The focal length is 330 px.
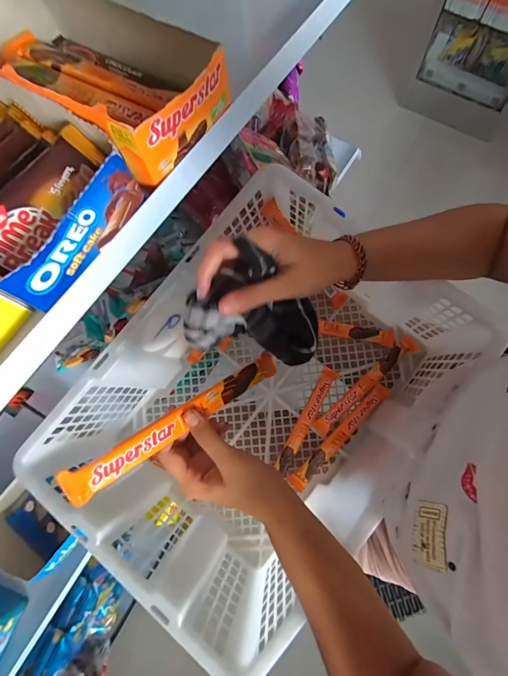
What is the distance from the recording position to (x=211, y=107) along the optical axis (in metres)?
0.266

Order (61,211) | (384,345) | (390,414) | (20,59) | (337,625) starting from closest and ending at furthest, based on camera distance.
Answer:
(61,211) < (337,625) < (20,59) < (390,414) < (384,345)

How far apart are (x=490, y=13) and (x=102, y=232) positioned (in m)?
1.495

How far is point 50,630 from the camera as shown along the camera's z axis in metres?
0.692

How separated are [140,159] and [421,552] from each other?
358 mm

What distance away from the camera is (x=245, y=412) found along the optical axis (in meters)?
0.528

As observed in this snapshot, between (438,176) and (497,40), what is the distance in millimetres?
600

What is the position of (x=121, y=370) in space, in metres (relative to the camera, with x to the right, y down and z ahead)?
(-0.162, 0.041, 0.430)

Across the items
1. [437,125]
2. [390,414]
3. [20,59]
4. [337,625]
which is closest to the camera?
[337,625]

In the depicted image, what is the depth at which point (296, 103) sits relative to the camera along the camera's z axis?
0.734 metres

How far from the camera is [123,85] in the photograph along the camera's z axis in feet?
0.957

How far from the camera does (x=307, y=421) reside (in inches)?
19.55

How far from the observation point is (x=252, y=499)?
0.283 m

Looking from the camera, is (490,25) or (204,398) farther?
(490,25)

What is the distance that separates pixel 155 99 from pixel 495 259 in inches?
14.64

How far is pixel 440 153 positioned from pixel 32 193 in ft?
5.902

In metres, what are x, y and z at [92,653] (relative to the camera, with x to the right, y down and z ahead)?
(-0.366, 0.729, 0.812)

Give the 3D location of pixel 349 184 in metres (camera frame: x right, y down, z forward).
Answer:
(0.550, -0.869, 1.782)

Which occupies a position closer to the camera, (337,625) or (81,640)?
(337,625)

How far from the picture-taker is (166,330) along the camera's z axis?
1.501 feet

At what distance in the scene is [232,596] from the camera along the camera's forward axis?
427mm

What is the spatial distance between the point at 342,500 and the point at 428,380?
195 millimetres

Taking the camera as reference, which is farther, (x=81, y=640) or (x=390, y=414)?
(x=81, y=640)
